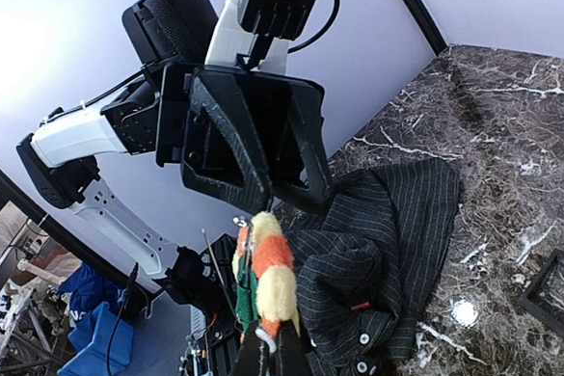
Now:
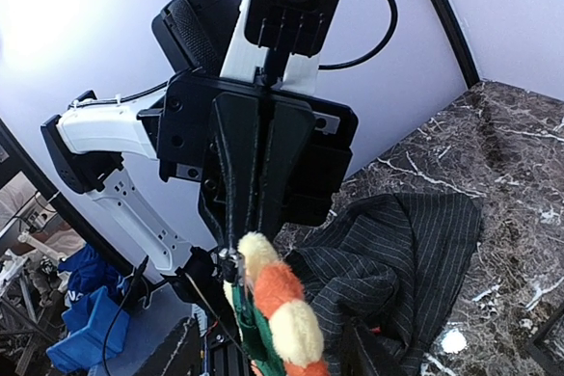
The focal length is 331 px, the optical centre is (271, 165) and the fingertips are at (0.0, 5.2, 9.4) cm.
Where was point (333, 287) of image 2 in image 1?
[310, 266]
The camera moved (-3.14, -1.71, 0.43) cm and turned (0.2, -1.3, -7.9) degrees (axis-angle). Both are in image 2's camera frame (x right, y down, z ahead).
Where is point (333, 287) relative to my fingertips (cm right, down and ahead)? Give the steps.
Match in image 1: (310, 266)
Lens distortion: too large to triangulate
Estimated depth ~ 32.2 cm
Right of the camera ~ 6.4 cm
Down from the camera ~ 12.6 cm
Offset = (right, down, depth) - fingertips = (6.4, 12.6, 32.2) - (0.0, 5.2, 9.4) = (6.4, 7.4, 22.8) cm
Would the fingertips close on that exact spot? no
